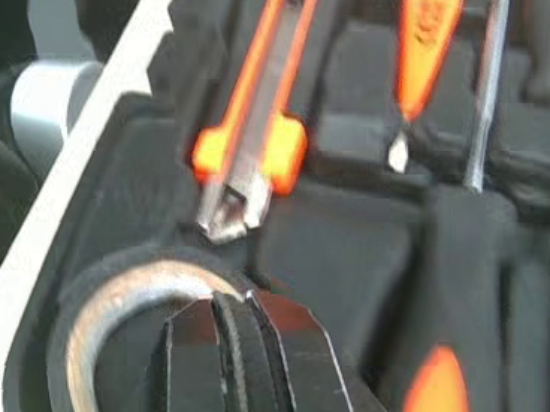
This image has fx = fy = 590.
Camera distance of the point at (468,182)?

154 millimeters.

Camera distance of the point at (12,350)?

122 millimeters.

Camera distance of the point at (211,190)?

153 millimeters.

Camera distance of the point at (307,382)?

69 millimeters.

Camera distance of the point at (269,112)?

169 millimeters.

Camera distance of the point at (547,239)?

149 millimeters.

